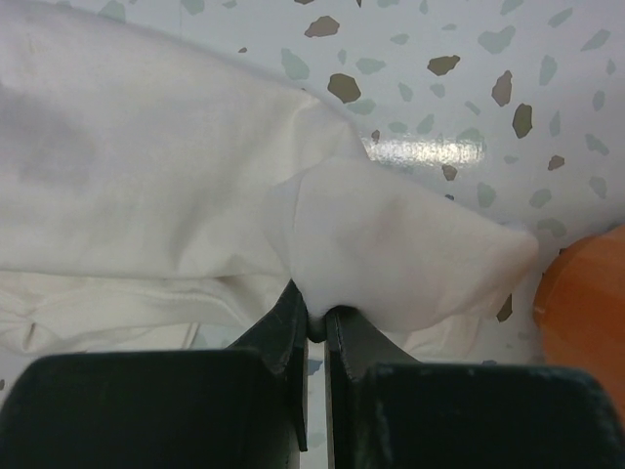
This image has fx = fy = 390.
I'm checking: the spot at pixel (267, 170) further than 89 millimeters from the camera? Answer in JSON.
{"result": true}
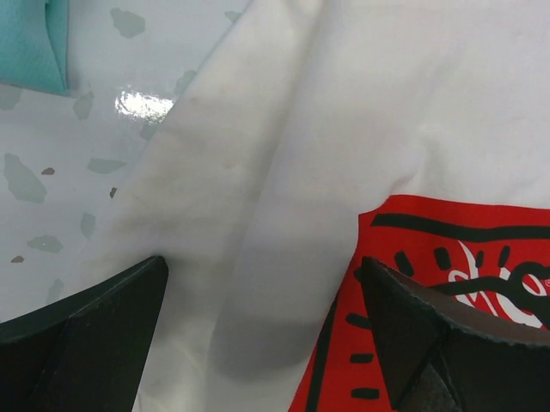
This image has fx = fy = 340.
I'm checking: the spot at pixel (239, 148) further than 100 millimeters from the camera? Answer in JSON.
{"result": true}
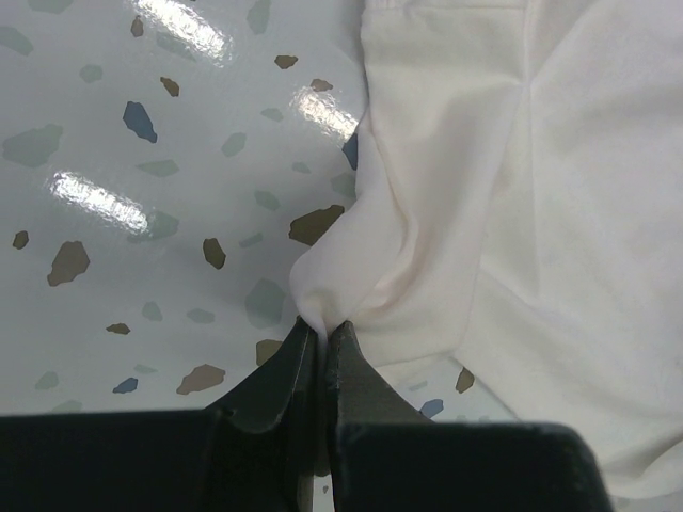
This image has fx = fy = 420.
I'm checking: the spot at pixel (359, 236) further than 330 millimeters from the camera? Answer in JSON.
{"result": false}
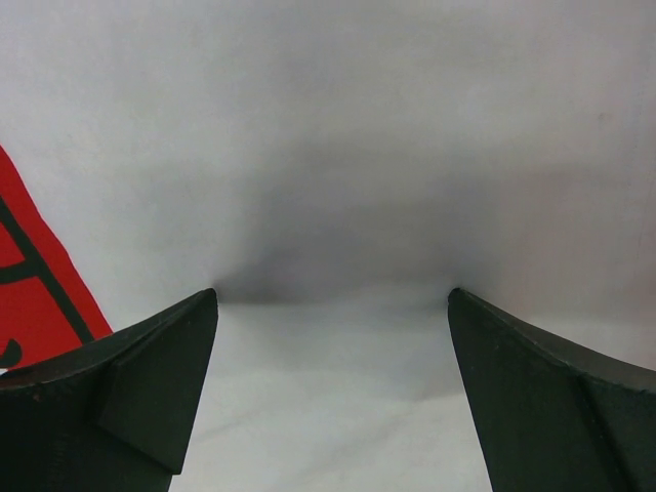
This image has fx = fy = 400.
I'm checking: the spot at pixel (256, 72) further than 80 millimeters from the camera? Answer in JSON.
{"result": true}
